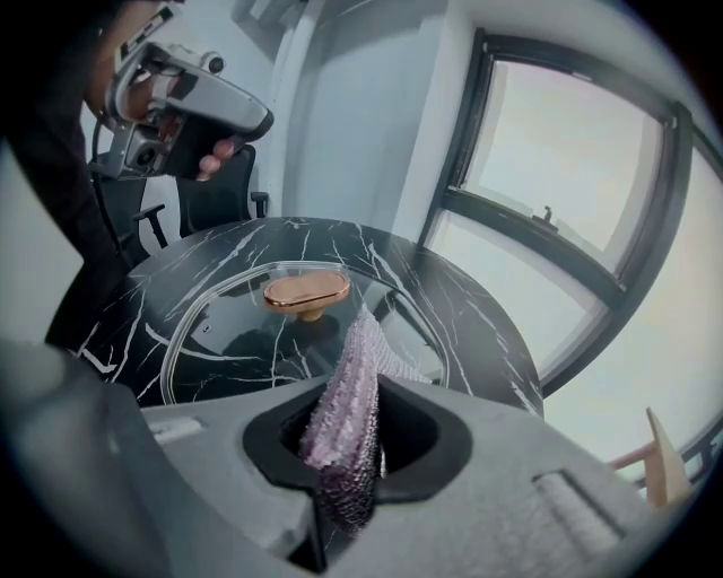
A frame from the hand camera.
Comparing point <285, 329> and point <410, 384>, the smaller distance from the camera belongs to point <410, 384>.
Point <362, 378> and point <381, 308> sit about 16.4 cm from each other.
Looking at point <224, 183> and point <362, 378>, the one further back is point <224, 183>.
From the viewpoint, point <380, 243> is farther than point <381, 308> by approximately 23.4 cm.
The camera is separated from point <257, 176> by 81.4 cm.
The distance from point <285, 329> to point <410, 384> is 15.2 cm.
